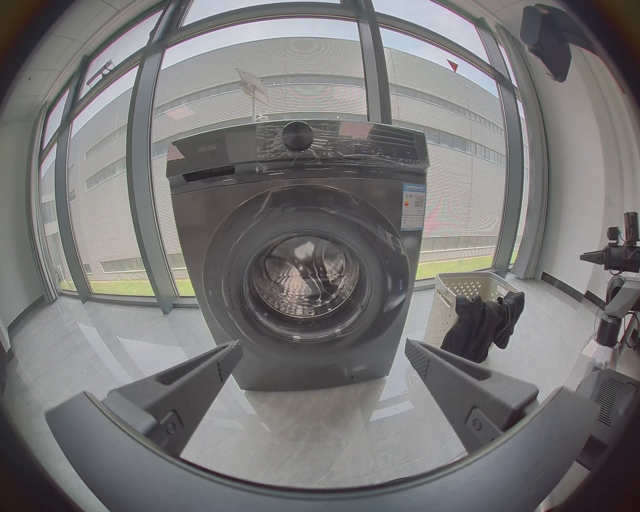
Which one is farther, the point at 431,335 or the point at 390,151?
the point at 431,335

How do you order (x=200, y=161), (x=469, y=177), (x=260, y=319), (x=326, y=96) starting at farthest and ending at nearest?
(x=469, y=177) > (x=326, y=96) > (x=260, y=319) > (x=200, y=161)

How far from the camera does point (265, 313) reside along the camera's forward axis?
445 mm

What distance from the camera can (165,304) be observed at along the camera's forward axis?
937 millimetres

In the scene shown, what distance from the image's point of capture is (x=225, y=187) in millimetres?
304

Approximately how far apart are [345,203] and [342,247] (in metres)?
0.10

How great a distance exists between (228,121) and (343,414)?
4.844ft

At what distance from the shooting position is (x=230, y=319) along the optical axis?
373 mm

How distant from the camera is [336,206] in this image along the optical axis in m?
0.33

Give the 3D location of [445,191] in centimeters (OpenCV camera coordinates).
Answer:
(89.9, -45.7, 102.7)

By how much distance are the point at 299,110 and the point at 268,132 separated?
758mm

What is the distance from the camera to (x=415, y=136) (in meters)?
0.31

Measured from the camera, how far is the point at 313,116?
80.2 centimetres

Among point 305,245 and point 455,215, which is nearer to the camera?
point 305,245

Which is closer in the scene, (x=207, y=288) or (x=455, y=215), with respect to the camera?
(x=207, y=288)

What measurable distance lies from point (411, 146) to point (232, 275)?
18.93 inches

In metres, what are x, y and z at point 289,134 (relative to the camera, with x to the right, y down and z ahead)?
(-0.056, -0.227, 0.280)

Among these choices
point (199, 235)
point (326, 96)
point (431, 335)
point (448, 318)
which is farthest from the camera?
point (326, 96)

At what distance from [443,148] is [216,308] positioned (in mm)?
1508

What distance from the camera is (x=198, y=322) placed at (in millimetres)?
912

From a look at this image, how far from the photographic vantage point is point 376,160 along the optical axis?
311 mm

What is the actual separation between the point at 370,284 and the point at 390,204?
19.2 centimetres

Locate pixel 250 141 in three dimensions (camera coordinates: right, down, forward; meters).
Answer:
(-0.131, -0.218, 0.279)
